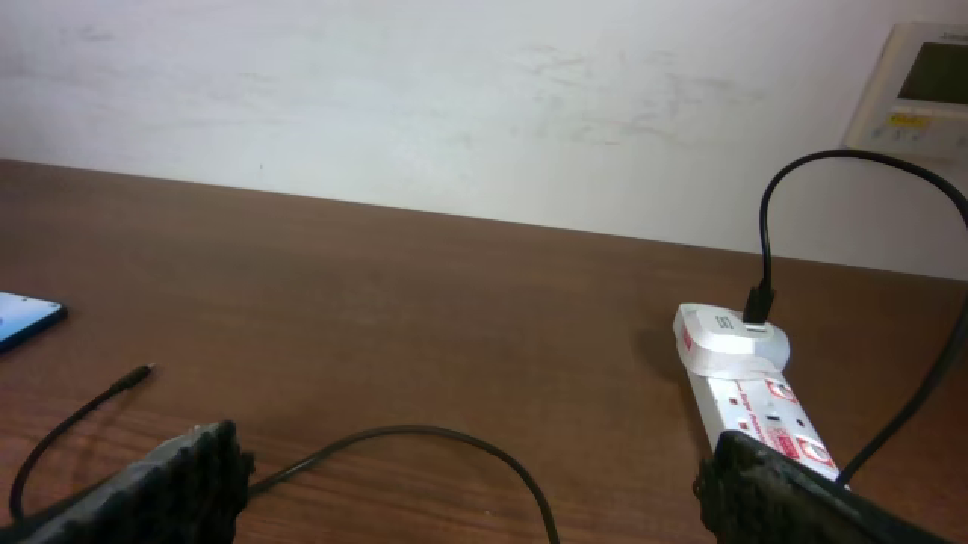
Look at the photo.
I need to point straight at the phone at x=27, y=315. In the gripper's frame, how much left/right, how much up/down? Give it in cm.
left: 35.1cm / down: 11.6cm
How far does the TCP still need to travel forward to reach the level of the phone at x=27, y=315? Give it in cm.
25.3cm
